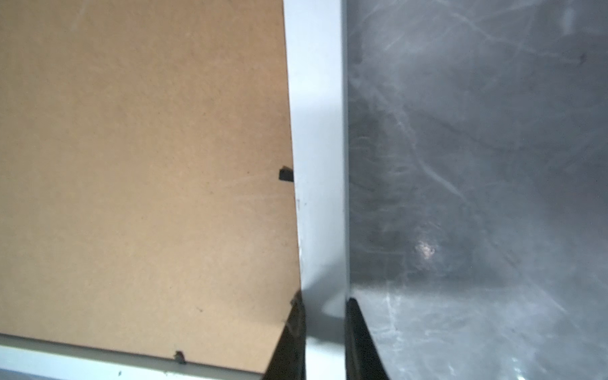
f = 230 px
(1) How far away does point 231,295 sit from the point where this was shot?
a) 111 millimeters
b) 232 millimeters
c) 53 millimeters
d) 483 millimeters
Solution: a
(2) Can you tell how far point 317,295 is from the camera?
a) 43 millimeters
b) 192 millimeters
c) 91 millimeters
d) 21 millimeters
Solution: c
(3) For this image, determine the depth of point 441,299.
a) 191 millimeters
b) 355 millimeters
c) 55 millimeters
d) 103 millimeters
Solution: d
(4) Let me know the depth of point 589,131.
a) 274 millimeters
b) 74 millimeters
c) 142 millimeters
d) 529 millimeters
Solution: b
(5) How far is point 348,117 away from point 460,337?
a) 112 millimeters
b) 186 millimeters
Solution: a
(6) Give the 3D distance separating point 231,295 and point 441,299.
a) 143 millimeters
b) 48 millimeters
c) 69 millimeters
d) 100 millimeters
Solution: d
